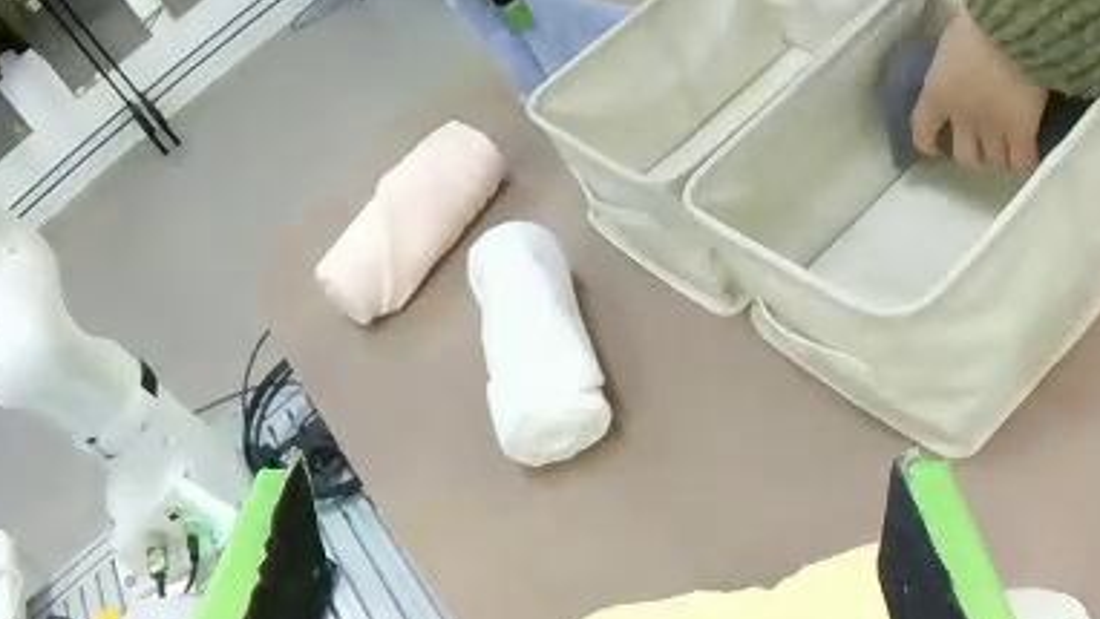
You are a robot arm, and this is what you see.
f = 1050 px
Query: Width of the white towel at 551,410 please. [inches]
Result: 3.1
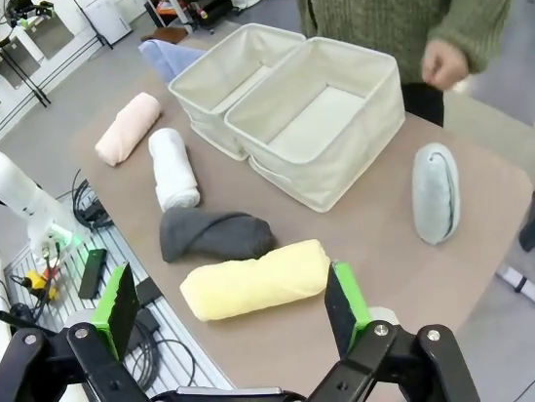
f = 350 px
Query: Width of the dark grey roll please. [inches]
Result: 3.0
